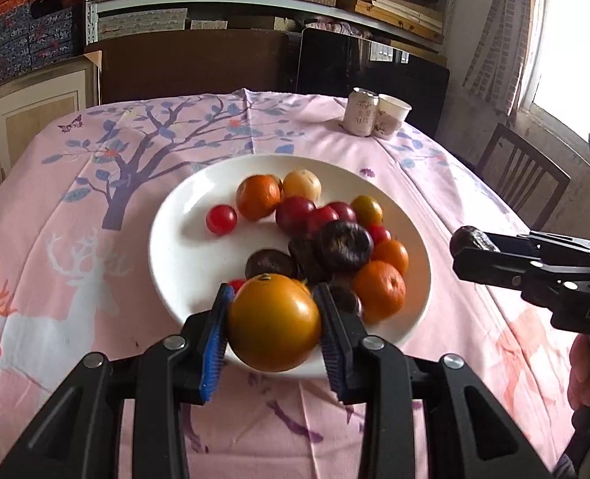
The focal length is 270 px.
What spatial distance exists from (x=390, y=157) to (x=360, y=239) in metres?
0.327

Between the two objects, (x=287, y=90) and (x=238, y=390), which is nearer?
(x=238, y=390)

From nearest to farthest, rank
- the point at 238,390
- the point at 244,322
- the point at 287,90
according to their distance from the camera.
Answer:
1. the point at 244,322
2. the point at 238,390
3. the point at 287,90

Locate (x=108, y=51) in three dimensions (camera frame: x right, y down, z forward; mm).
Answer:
(-746, -763, 717)

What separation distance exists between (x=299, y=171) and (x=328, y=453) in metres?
0.268

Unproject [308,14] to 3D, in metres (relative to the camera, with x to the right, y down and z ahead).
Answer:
(0.093, -1.083, 0.991)

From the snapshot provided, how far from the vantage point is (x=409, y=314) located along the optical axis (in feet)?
0.667

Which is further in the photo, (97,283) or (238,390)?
(97,283)

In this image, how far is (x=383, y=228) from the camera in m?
0.265

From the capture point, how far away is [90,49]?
0.672m

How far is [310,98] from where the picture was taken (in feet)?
2.057

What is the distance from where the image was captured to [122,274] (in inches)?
8.11

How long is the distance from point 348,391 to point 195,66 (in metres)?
1.220

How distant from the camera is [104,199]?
0.263 meters

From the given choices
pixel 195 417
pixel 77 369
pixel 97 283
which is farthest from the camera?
pixel 97 283

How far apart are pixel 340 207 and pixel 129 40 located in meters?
1.150

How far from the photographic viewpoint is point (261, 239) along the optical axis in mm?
262

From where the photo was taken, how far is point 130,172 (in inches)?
12.19

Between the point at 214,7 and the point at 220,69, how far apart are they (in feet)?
1.105

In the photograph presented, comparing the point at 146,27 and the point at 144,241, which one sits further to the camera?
the point at 146,27

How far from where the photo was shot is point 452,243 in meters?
0.147

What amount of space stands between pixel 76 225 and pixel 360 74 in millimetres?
1298

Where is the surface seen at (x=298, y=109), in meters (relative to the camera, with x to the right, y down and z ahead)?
(0.012, -0.287, 0.559)
